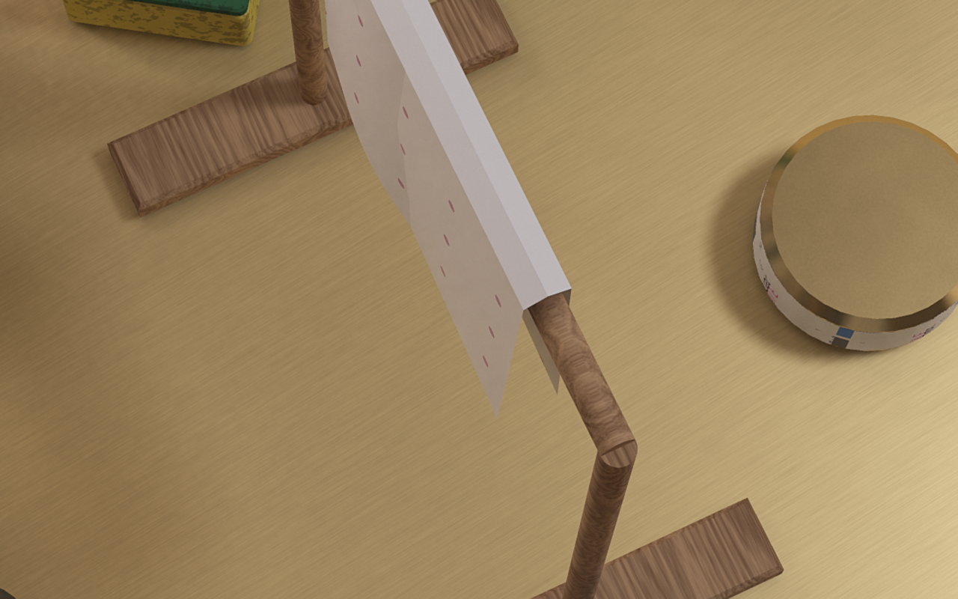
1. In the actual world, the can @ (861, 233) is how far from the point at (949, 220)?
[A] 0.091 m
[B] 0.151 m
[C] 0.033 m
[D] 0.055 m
C
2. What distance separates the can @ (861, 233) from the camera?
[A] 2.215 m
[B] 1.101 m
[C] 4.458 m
B
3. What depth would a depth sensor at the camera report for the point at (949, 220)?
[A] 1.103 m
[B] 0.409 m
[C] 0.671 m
A
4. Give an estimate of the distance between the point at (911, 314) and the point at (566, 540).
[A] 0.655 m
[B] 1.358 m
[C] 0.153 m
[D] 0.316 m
C
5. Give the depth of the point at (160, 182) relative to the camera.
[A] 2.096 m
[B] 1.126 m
B
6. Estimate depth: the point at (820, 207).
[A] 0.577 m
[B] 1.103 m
B
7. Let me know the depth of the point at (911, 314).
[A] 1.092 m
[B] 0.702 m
A
